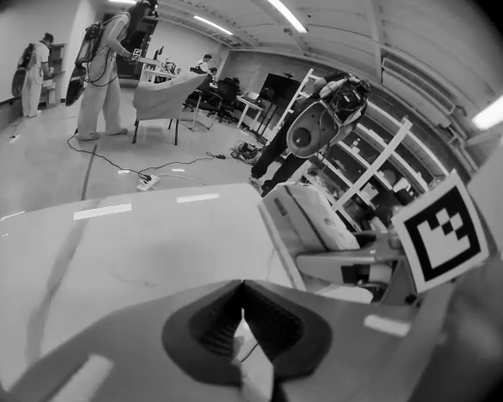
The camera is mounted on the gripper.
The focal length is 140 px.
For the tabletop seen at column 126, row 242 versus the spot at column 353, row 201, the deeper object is the spot at column 353, row 201.
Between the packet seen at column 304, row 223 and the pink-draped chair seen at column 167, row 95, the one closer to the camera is the packet.
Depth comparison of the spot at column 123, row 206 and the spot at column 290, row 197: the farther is the spot at column 123, row 206.
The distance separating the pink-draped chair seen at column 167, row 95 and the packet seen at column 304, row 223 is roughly 64.8 inches.
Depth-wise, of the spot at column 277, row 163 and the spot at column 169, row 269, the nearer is the spot at column 169, row 269.
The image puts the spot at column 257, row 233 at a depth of 18.9 inches.
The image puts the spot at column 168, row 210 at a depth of 14.4 inches.
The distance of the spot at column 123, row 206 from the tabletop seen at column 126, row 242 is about 4.6 inches.
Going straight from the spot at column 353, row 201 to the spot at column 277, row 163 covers 61.6 inches.
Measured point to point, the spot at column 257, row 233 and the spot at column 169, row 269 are 11.9 inches apart.
